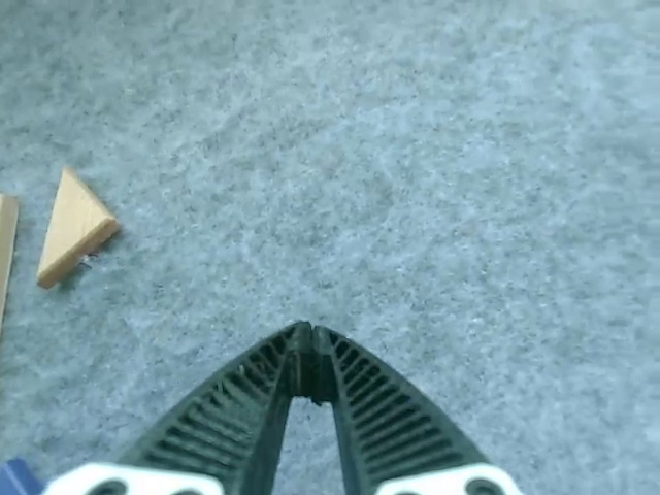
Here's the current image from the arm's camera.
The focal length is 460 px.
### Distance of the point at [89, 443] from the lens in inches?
6.0

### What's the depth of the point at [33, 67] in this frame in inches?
8.4

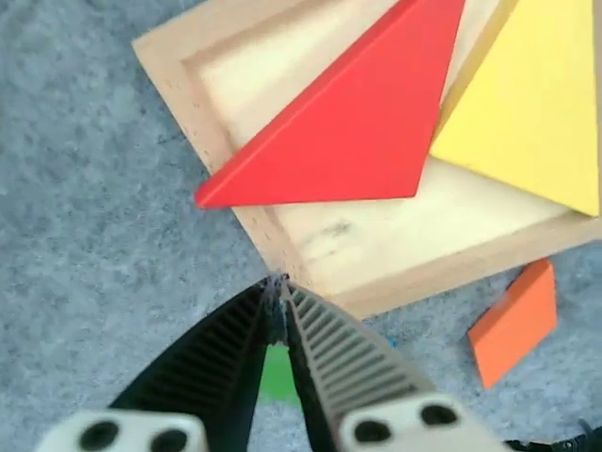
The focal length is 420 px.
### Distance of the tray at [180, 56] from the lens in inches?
4.3

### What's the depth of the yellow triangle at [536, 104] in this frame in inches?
4.8

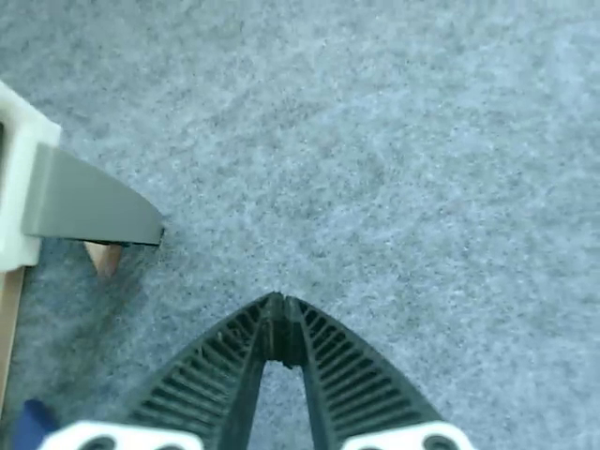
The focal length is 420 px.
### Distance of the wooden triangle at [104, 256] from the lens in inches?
6.6

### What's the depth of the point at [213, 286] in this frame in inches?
6.3

